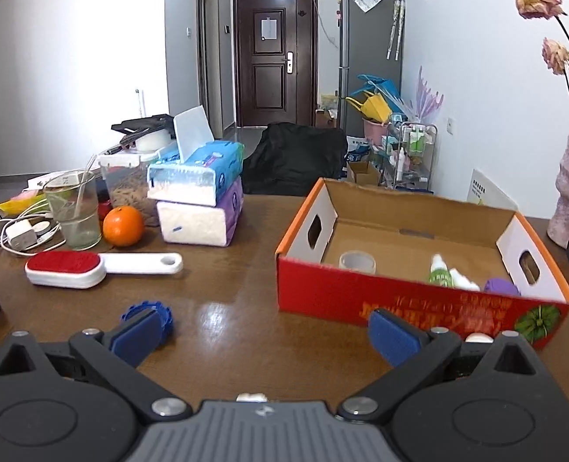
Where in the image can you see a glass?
[73, 209]

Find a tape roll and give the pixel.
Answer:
(356, 261)

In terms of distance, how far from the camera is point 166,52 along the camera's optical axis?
230.3 cm

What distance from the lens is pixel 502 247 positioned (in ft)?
1.439

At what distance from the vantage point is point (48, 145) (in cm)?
269.1

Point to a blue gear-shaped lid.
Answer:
[167,319]

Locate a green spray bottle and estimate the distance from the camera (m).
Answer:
[439, 272], 0.360 m

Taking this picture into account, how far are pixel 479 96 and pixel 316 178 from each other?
952 millimetres

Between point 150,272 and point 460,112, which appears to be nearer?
point 150,272

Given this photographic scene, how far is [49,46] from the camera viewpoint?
85.11 inches

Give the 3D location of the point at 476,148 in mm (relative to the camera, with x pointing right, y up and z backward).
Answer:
(946, 398, -1365)

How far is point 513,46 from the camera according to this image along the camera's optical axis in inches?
36.21

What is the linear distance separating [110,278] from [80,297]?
2.01 inches

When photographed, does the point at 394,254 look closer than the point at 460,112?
Yes

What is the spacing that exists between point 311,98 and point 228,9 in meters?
1.779

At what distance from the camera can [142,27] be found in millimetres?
2130

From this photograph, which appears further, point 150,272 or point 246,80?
point 246,80

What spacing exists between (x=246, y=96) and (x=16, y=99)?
315.8cm

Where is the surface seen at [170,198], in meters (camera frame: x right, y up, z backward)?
(-0.155, 0.044, -0.426)

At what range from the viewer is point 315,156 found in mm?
1701

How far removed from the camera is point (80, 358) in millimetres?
72
